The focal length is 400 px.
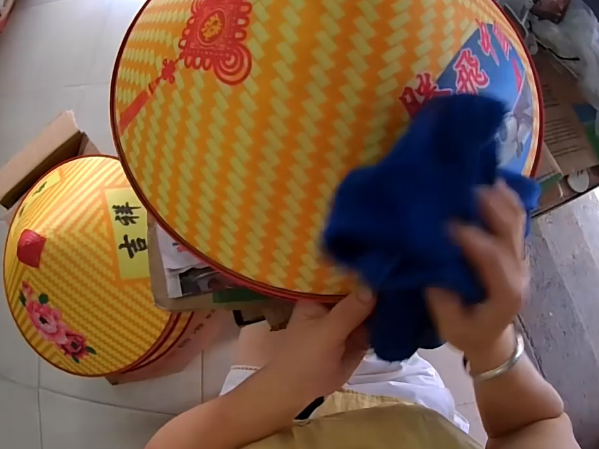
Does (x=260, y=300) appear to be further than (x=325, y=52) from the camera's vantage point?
Yes

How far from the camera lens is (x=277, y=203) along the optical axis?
0.850ft

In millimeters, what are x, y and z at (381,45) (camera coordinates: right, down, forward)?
(48, -104, 212)

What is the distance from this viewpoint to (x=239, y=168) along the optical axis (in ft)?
0.840

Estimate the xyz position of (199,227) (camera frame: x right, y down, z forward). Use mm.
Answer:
(-72, 3, 283)

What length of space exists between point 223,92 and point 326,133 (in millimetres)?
73

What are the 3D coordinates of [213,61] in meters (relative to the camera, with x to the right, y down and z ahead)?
(-0.057, -0.106, 0.242)

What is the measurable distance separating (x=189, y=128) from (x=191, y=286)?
213 mm

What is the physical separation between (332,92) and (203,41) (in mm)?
99

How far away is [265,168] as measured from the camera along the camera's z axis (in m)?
0.253

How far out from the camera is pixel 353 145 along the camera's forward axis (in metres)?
0.238

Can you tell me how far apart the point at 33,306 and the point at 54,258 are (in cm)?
11.5

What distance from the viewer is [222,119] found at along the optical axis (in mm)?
250

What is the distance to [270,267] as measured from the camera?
0.281 m

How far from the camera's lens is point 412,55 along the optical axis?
21.7 centimetres

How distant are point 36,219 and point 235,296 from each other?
0.382 meters

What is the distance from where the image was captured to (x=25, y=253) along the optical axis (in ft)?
1.608

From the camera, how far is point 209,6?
0.240 m

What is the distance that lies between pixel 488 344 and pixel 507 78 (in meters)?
0.210
